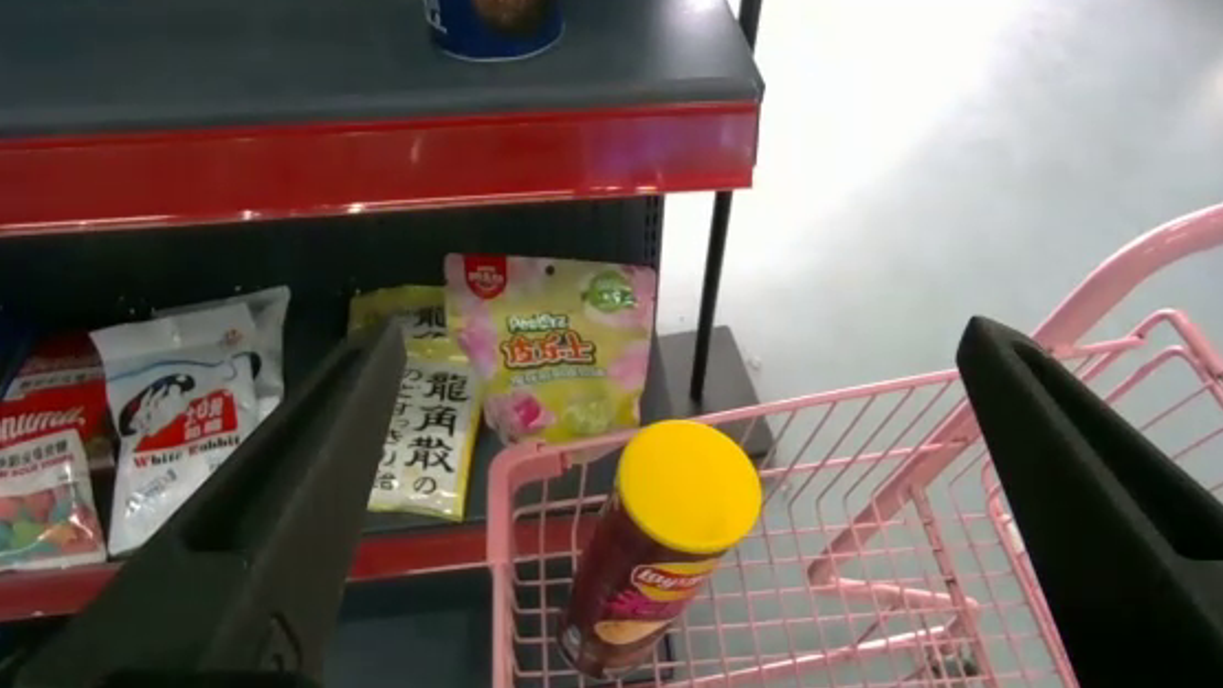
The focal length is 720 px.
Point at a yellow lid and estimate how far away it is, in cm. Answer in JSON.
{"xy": [685, 478], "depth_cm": 32.9}
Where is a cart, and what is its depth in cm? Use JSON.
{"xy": [876, 662], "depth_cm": 102.2}
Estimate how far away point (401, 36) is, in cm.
34.4
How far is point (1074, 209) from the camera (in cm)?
171.7
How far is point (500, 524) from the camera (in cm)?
40.8
